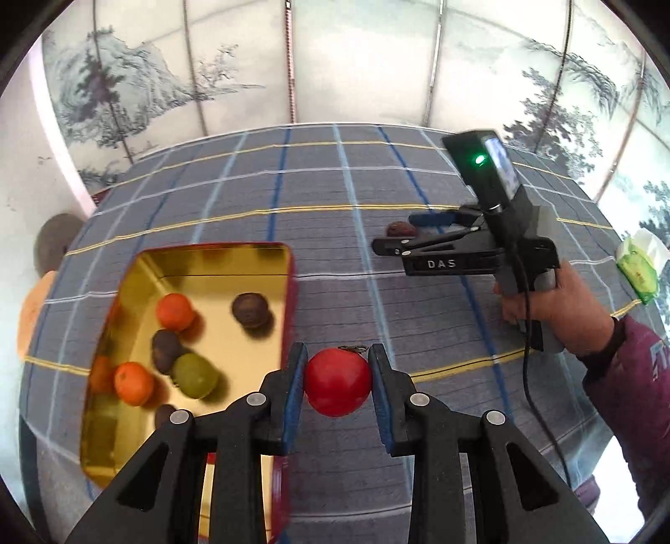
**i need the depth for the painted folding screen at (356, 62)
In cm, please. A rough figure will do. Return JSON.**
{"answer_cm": 62}

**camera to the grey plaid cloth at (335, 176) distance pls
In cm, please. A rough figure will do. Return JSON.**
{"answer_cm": 37}

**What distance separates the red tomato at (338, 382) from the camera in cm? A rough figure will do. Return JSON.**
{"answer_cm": 10}

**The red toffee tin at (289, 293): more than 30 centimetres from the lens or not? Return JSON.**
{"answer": false}

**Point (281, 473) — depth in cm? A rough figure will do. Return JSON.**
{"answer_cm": 12}

